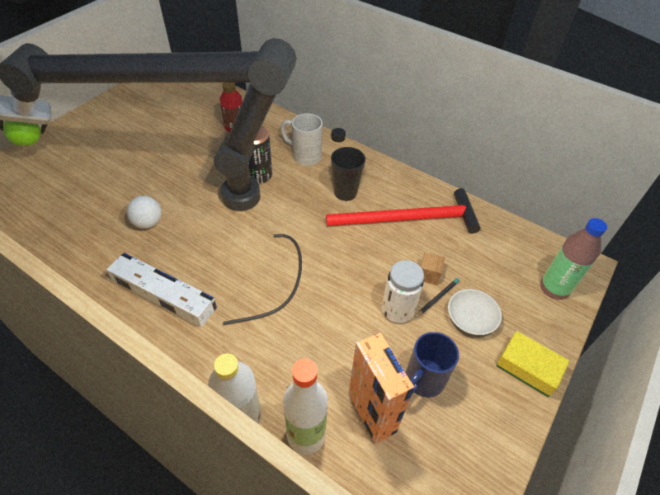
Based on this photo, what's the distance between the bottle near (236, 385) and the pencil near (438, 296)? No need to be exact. 17 inches.
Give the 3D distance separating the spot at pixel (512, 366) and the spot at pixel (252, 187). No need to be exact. 24 inches.
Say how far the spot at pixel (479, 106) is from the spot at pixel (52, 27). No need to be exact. 42 inches.
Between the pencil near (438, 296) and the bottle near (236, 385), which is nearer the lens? The bottle.
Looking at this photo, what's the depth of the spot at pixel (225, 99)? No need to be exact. 46 inches.
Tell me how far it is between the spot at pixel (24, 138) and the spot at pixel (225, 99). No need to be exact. 17 inches.
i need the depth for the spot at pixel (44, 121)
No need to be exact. 40 inches.
